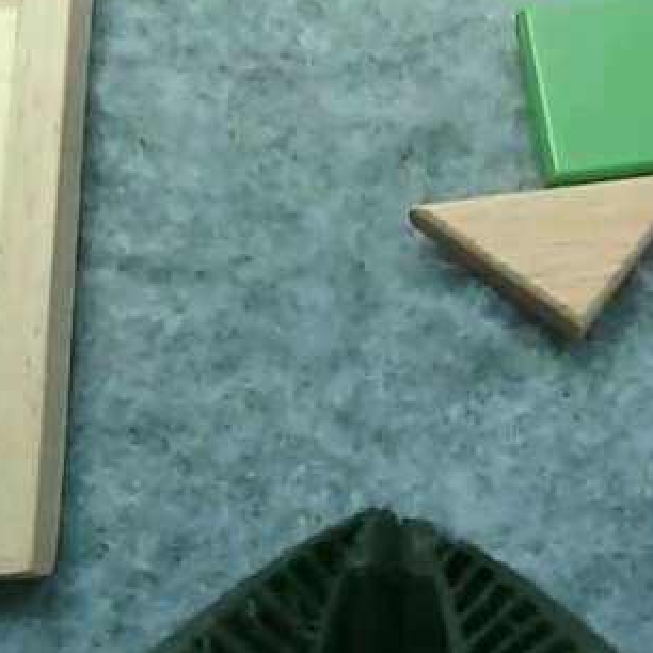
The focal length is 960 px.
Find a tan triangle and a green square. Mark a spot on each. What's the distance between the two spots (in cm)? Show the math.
Tan triangle: pixel (558, 248), depth ~ 15.4 cm
Green square: pixel (634, 77), depth ~ 16.2 cm
Offset across the image ~ 3.3 cm
Depth offset = 16.2 - 15.4 = 0.8 cm
Straight-line distance = sqrt(offset across the image**2 + depth offset**2) = sqrt(3.3**2 + 0.8**2) = 3.4 cm
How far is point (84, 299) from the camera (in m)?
0.165
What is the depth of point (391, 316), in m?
0.161
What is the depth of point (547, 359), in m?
0.158
